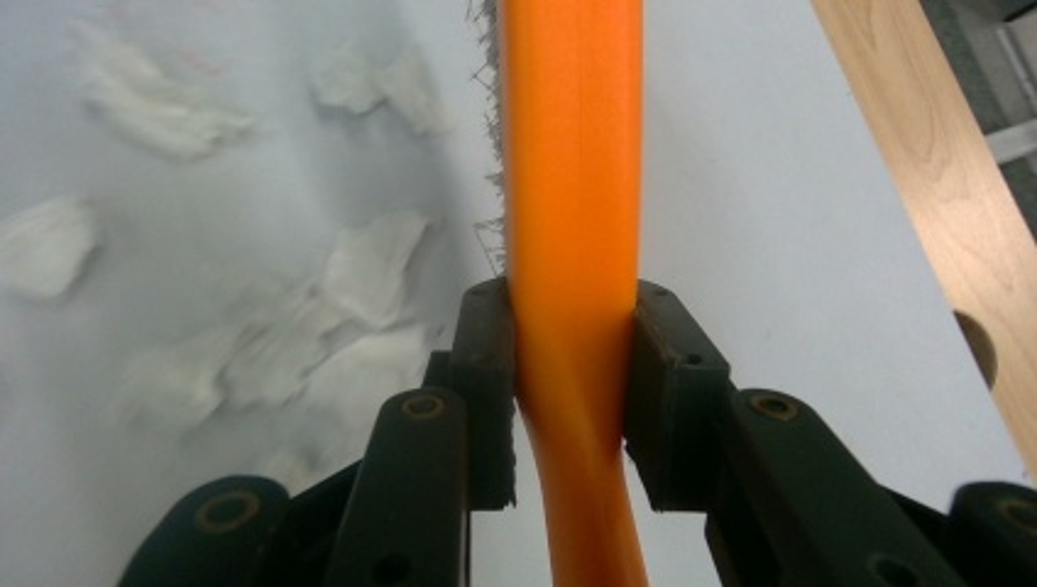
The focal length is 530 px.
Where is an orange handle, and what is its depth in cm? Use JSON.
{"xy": [571, 47], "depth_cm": 7.8}
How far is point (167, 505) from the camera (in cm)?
17.3
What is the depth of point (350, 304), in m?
0.19
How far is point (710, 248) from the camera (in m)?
0.23
